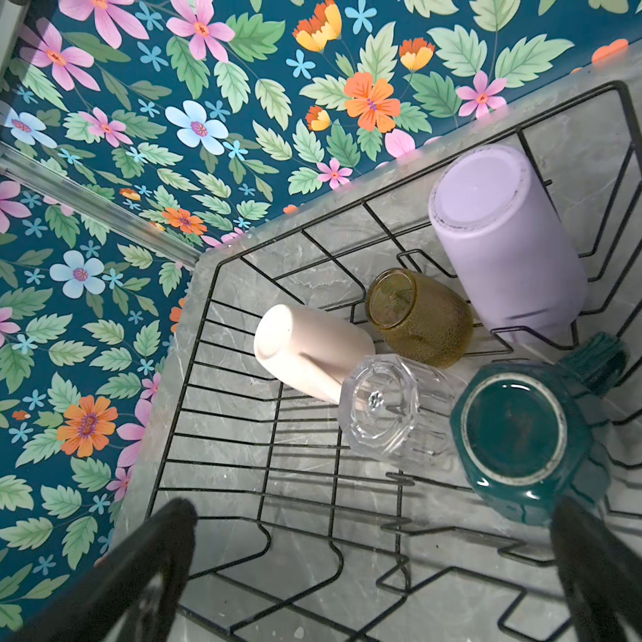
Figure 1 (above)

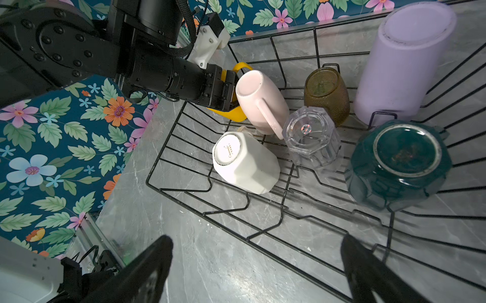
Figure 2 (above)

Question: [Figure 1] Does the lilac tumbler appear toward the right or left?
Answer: right

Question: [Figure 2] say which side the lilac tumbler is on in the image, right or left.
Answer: right

